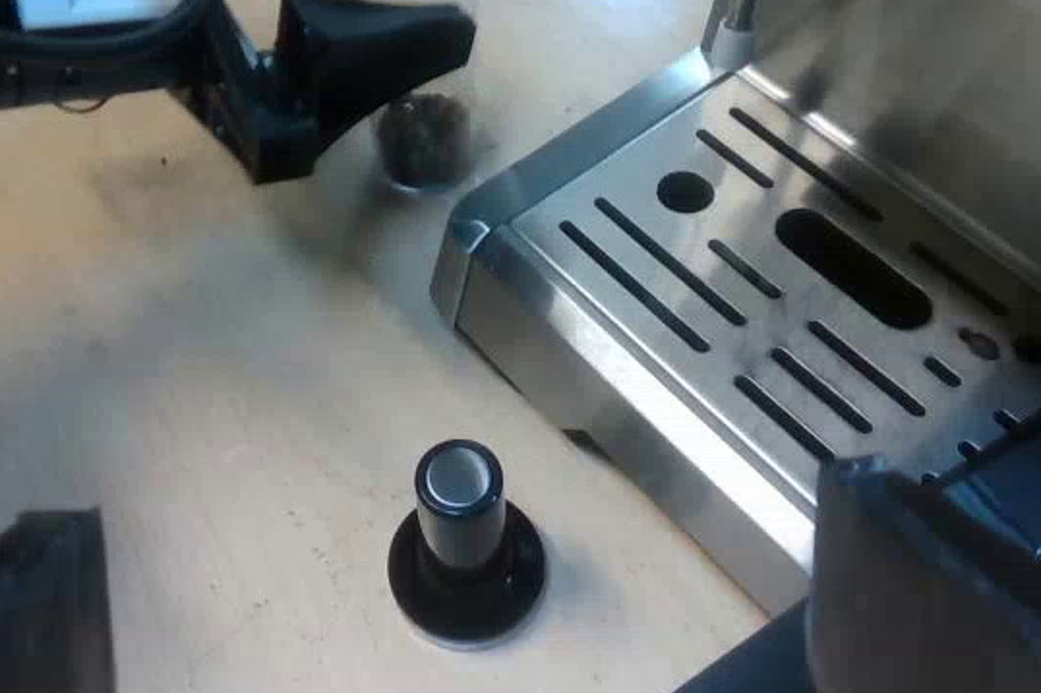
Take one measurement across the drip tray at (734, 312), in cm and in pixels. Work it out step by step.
True size ≈ 13.1 cm
Opposite edges: (629, 471), (886, 179)
Apparent size = sqrt((886 - 629)^2 + (471 - 179)^2) = 389 px
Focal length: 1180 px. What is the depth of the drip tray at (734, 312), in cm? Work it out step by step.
Depth = focal length * true size / apparent size = 1180 * 13.1 / 389 = 39.7 cm
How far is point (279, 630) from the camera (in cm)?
37.6
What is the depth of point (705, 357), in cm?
36.1
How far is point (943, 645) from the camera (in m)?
0.09
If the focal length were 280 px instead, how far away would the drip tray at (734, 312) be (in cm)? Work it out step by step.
Depth = focal length * true size / apparent size = 280 * 13.1 / 389 = 9.4 cm
